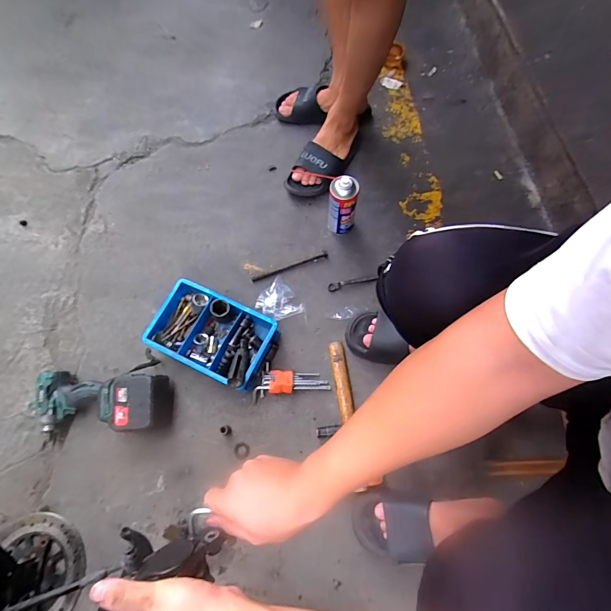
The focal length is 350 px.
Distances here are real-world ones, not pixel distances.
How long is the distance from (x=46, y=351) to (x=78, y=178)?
1.595 feet

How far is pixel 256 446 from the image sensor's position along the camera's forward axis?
0.76m

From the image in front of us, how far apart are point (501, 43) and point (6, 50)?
145.7cm

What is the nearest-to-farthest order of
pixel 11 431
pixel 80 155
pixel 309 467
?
pixel 309 467 < pixel 11 431 < pixel 80 155

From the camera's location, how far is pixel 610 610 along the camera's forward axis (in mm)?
324

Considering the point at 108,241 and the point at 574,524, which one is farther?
the point at 108,241

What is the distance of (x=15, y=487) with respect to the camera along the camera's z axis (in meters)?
0.75

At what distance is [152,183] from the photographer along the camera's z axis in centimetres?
96.3

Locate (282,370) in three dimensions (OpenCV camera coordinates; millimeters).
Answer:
(-53, 145, 790)

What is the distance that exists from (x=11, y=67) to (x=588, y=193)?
1.62m

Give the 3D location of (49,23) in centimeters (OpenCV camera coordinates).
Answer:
(-81.0, -89.2, 111.5)

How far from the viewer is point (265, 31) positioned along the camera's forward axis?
110.2 centimetres

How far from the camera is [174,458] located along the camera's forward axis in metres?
0.76

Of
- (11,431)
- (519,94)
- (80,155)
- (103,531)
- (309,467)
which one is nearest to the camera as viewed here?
(309,467)

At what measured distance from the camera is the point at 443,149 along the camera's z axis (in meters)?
0.95

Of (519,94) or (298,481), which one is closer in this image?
(298,481)

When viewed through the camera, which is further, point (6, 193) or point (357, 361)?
point (6, 193)

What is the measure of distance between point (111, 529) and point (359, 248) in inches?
32.05

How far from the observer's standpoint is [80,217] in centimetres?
94.6

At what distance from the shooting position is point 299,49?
111.7 centimetres

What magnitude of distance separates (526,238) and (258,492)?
37.5cm

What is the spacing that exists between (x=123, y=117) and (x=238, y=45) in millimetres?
431

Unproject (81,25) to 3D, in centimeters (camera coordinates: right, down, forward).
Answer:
(-70.4, -88.0, 110.9)
